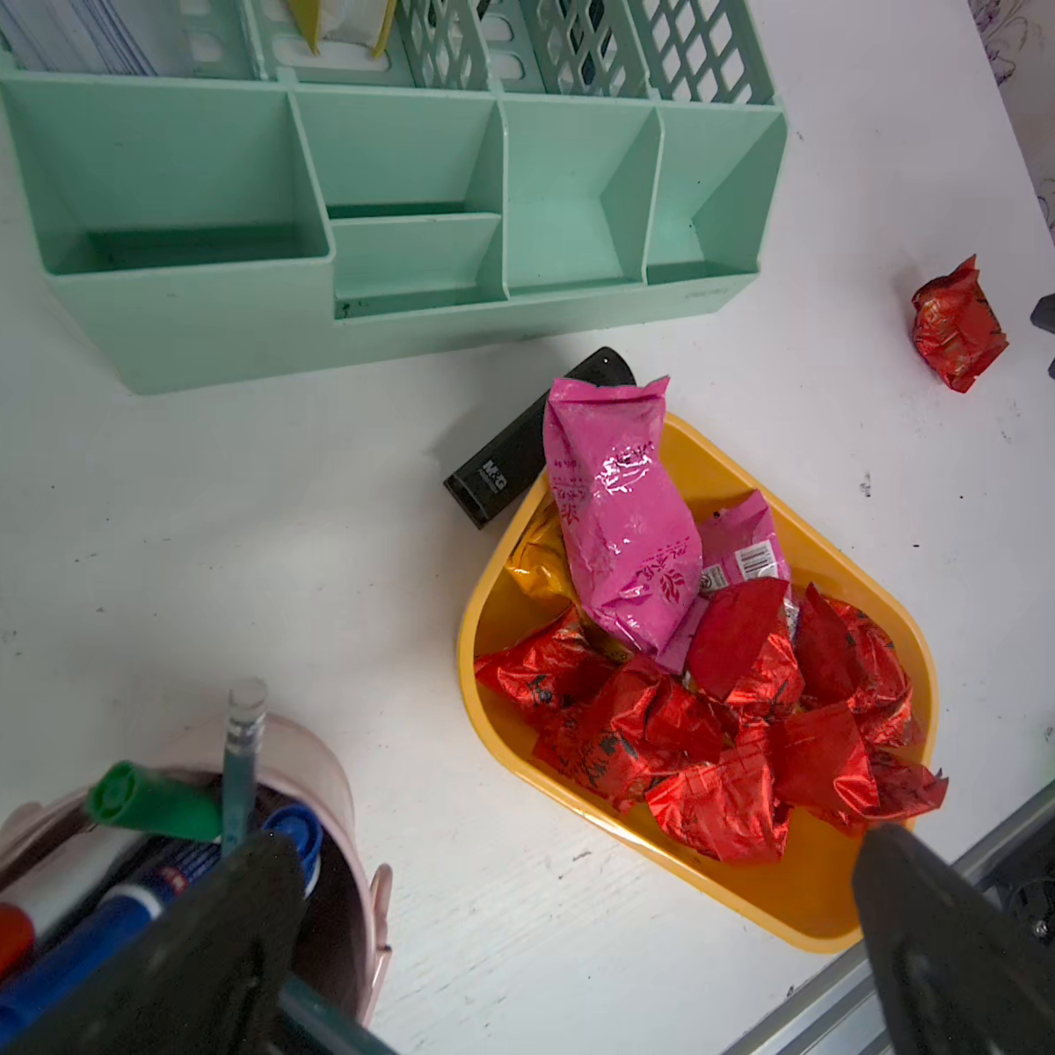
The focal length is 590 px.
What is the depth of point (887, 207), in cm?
48.2
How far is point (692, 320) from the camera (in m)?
0.381
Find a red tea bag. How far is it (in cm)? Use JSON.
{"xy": [718, 807], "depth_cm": 24.6}
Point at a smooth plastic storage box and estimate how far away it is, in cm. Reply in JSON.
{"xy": [413, 151], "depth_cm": 25.8}
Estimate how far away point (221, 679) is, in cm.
24.9
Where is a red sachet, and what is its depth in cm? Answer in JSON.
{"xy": [958, 338], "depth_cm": 44.0}
